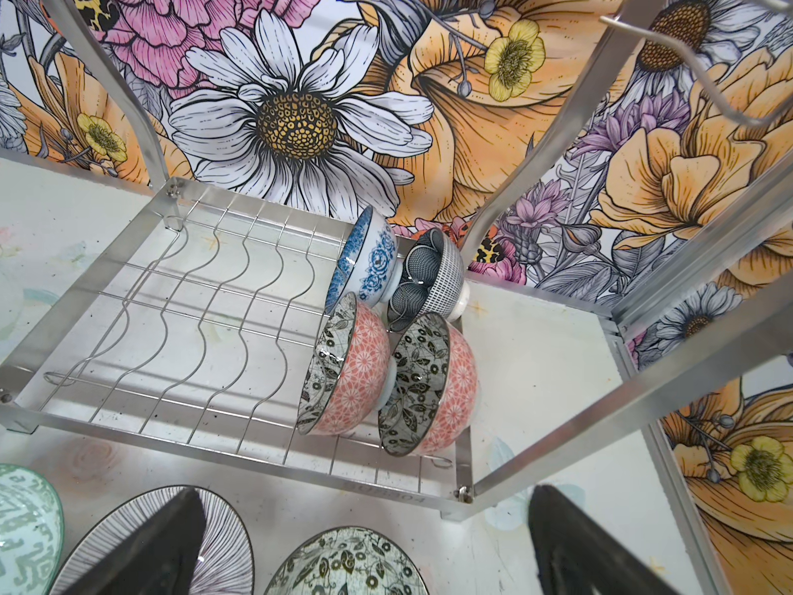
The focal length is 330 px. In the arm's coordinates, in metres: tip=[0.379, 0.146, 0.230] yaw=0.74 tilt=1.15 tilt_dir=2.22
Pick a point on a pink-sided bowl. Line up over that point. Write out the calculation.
Pink-sided bowl: at (348, 379)
Going straight down, the gripper lands at: (316, 563)
Offset right in the picture ≈ 0.009 m
Offset up in the picture ≈ 0.091 m
Picture right, in the arm's axes = (cos(yaw), sin(yaw)) = (cos(0.74), sin(0.74)) = (0.738, 0.674)
Picture up, in the arm's axes = (-sin(yaw), cos(yaw)) = (-0.674, 0.738)
Move = offset right × picture right + offset up × picture up = 0.009 × (0.738, 0.674) + 0.091 × (-0.674, 0.738) = (-0.055, 0.073) m
New position = tip + move = (0.379, 0.146) + (-0.055, 0.073) = (0.324, 0.219) m
Length of the move = √((-0.055)² + 0.073²) = 0.091 m
Lined up to begin with (within 0.02 m)? 0.091 ≥ 0.02, so no
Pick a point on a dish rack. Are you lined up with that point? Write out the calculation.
Dish rack: at (163, 360)
Going straight down, the gripper lands at: (316, 563)
Offset right in the picture ≈ -0.167 m
Offset up in the picture ≈ 0.162 m
Picture right, in the arm's axes = (cos(yaw), sin(yaw)) = (cos(0.74), sin(0.74)) = (0.738, 0.674)
Picture up, in the arm's axes = (-sin(yaw), cos(yaw)) = (-0.674, 0.738)
Move = offset right × picture right + offset up × picture up = -0.167 × (0.738, 0.674) + 0.162 × (-0.674, 0.738) = (-0.232, 0.007) m
New position = tip + move = (0.379, 0.146) + (-0.232, 0.007) = (0.147, 0.153) m
Length of the move = √((-0.232)² + 0.007²) = 0.232 m
Lined up (within 0.02 m)? 0.232 ≥ 0.02, so no
